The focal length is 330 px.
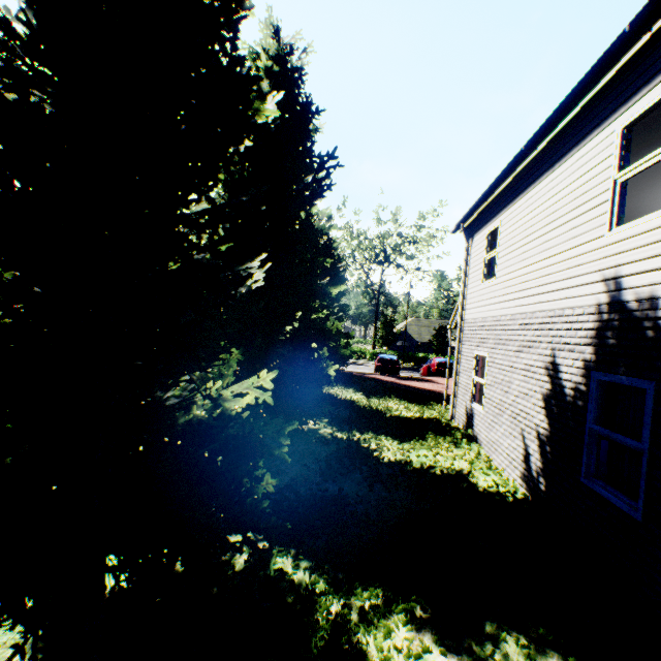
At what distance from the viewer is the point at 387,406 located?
44.6ft

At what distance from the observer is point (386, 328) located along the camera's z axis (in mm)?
44688

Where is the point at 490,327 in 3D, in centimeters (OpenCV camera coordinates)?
(421, -7, 873)

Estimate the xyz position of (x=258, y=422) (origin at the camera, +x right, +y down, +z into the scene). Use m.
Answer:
(-0.77, 1.00, 3.56)

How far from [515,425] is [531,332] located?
6.40 feet

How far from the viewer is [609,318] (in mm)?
4500

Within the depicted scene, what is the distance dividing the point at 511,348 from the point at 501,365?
618mm

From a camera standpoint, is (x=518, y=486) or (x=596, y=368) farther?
(x=518, y=486)

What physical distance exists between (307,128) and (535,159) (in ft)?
19.6

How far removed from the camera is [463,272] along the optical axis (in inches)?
459

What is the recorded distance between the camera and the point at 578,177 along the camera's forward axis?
5484 mm

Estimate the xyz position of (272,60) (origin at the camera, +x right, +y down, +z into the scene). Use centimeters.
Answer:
(-160, -741, 906)

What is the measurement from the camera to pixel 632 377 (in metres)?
4.04

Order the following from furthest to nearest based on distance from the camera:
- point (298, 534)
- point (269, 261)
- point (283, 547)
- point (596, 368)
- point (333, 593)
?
point (269, 261), point (298, 534), point (283, 547), point (596, 368), point (333, 593)

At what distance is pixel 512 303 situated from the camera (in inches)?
296

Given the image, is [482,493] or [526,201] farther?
[526,201]

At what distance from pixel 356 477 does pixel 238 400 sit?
3.71 meters

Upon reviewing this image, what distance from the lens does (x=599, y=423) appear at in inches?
186

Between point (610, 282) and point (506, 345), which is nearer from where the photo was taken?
point (610, 282)

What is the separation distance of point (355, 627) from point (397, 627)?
1.54 feet

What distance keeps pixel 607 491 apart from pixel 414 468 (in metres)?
3.90

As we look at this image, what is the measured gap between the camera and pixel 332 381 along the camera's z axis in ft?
34.5

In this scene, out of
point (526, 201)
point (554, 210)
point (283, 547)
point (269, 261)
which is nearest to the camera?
point (283, 547)
